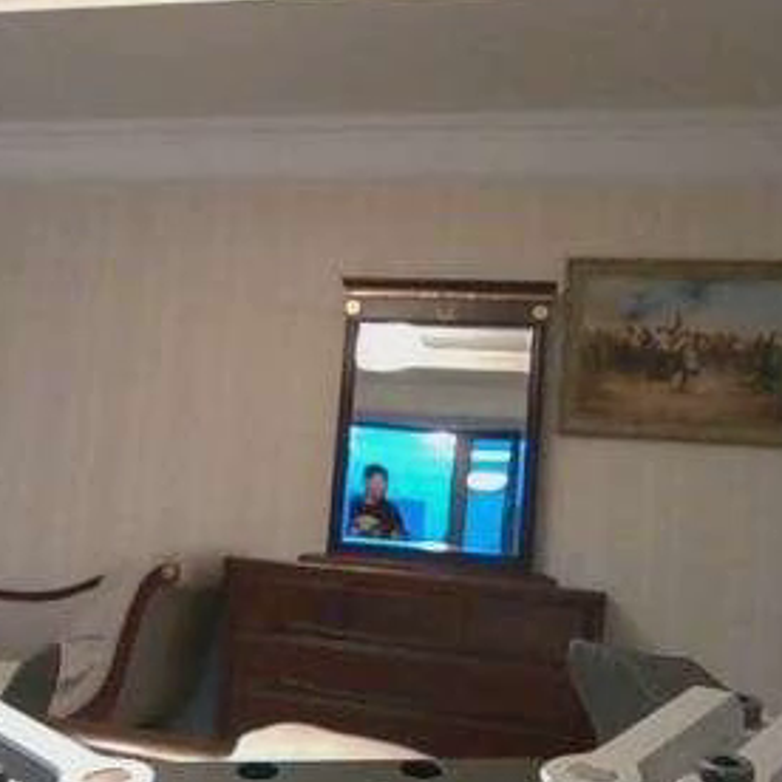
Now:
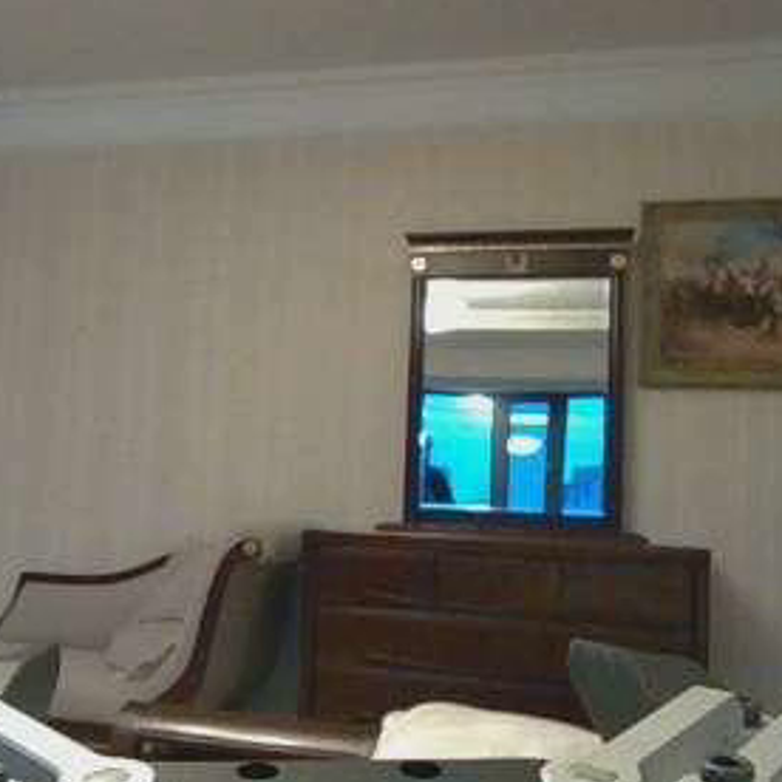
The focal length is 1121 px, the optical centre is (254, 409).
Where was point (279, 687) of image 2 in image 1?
[197, 708]
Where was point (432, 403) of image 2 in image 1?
[358, 440]
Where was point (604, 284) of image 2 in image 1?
[527, 334]
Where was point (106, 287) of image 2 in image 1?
[57, 315]
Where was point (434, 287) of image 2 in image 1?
[367, 330]
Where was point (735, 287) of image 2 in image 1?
[650, 342]
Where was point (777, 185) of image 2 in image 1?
[693, 248]
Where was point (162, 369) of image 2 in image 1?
[107, 396]
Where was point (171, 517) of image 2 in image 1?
[108, 539]
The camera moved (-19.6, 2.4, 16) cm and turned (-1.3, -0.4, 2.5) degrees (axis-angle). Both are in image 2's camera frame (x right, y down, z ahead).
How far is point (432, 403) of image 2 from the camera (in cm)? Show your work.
Same point in image 1: (358, 440)
Lens distortion: small
Corrected for the turn = (358, 440) rotated by (1.3, 0.4, -2.5) degrees = (367, 410)
Parallax in x = 367 - 432 = -65 px
Pixels from centre = 367 - 254 = 113 px
Depth = (focal length * move right - pixels from centre * move ahead) / parallax = (1121 * (-19.6) - 113 * 16) / (-65) = (-21971.6 - 1808) / (-65) = -23779.6 / (-65) = 365.8 cm
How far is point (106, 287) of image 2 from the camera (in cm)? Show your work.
Same point in image 1: (57, 315)
Lens distortion: small
Corrected for the turn = (57, 315) rotated by (1.3, 0.4, -2.5) degrees = (60, 298)
Parallax in x = 60 - 106 = -46 px
Pixels from centre = 60 - 254 = -194 px
Depth = (focal length * move right - pixels from centre * move ahead) / parallax = (1121 * (-19.6) - (-194) * 16) / (-46) = (-21971.6 - (-3104)) / (-46) = -18867.6 / (-46) = 410.2 cm
